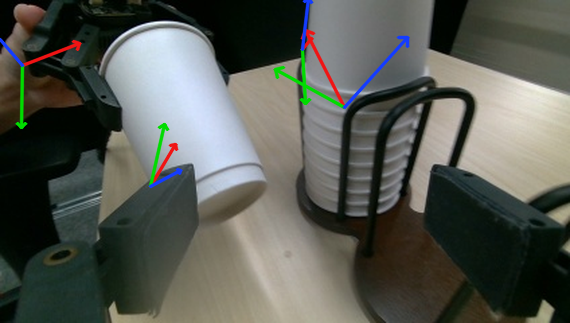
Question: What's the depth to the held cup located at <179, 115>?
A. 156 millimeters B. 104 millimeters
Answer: A.

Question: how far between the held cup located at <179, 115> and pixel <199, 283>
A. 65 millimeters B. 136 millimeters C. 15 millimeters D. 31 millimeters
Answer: B.

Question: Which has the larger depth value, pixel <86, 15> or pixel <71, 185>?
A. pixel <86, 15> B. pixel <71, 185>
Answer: B.

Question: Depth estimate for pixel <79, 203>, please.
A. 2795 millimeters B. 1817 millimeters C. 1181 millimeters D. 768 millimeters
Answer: C.

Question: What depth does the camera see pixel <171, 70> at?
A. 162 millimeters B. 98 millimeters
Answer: A.

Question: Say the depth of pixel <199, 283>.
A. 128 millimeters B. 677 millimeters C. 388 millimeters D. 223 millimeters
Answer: D.

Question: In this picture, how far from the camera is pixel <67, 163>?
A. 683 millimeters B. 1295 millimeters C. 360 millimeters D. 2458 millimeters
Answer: C.

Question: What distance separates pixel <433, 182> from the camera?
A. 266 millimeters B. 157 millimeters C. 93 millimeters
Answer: C.

